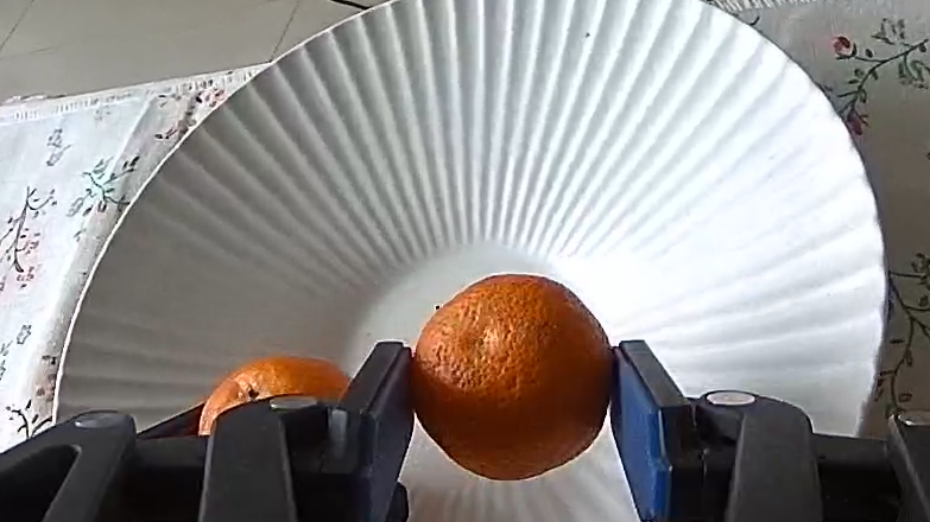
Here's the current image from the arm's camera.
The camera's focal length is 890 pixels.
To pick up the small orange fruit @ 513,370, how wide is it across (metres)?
0.031 metres
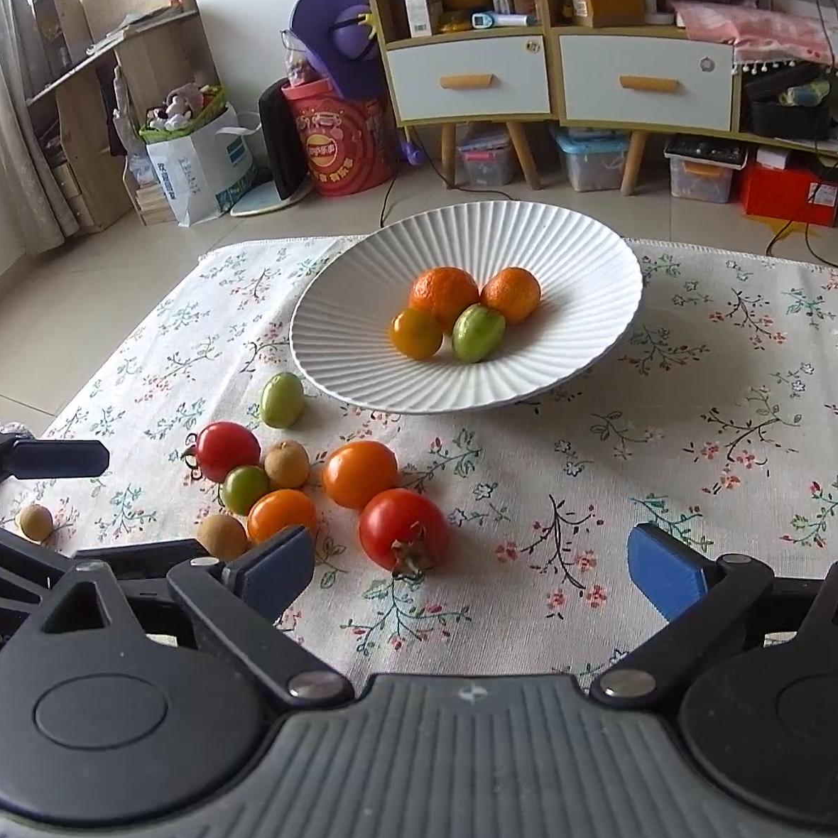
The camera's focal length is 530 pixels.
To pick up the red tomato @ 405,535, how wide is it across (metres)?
0.039 metres
